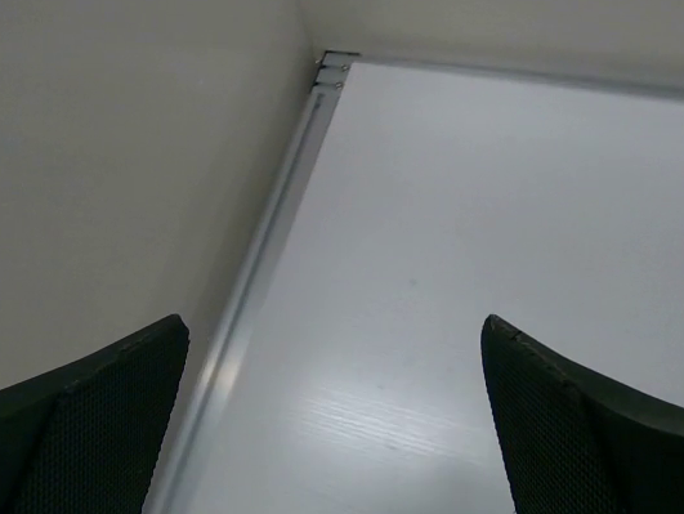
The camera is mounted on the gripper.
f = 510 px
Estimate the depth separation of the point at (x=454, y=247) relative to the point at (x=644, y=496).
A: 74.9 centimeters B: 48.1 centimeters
B
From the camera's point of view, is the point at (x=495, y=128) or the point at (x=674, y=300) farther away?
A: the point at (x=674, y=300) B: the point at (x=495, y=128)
B
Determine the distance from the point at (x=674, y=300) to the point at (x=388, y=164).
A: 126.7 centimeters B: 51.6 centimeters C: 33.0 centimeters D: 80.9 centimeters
C
